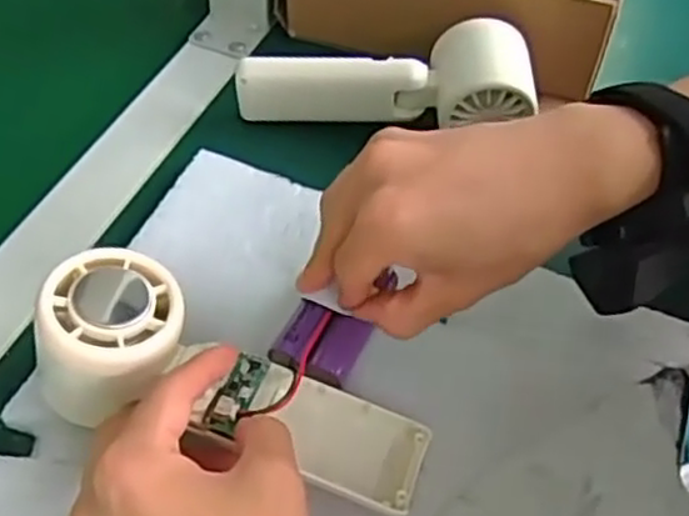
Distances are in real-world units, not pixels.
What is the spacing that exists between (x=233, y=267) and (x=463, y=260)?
0.137m

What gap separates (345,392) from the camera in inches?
14.30

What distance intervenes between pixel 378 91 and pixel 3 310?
226mm

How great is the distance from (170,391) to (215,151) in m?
0.192

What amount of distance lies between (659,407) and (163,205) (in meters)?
0.259

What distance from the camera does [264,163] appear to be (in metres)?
0.460

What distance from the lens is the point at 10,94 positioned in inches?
31.42

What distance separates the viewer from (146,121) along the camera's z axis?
1.644ft

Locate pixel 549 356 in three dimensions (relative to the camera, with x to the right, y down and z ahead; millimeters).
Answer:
(97, 46, 399)

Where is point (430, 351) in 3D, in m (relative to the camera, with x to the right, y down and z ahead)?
(0.040, 0.043, 0.394)

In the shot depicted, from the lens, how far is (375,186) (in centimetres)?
31.1

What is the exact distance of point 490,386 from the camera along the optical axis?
0.385 meters

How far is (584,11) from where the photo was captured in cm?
47.1

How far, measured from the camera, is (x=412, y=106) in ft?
1.581

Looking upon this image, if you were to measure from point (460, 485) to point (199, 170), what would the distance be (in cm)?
21.5

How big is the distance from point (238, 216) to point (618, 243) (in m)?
0.189

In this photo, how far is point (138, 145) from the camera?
48.6 cm

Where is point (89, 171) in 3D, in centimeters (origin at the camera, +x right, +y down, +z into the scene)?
(-14.1, -4.8, 46.9)
